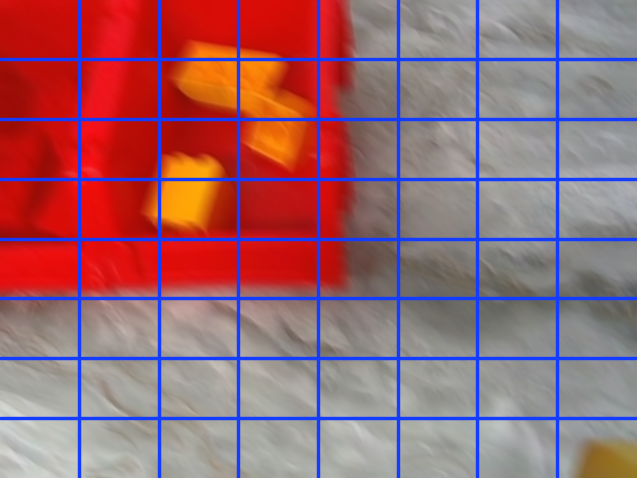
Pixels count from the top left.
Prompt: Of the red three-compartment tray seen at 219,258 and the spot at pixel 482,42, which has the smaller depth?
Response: Closer: the red three-compartment tray seen at 219,258

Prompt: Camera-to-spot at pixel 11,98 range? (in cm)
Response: Roughly 38.2 centimeters from the viewpoint.

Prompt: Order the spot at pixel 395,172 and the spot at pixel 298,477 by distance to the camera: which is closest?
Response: Closer: the spot at pixel 298,477

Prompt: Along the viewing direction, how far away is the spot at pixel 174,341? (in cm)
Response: 31.9 centimeters or so.

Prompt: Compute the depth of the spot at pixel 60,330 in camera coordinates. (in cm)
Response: 33.2 centimeters from the camera.

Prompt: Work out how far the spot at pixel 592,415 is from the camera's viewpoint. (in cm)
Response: I'd say 27.2 centimeters.

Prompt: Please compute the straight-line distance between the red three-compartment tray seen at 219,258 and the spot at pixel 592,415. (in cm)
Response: Best guess: 18.5 centimeters.

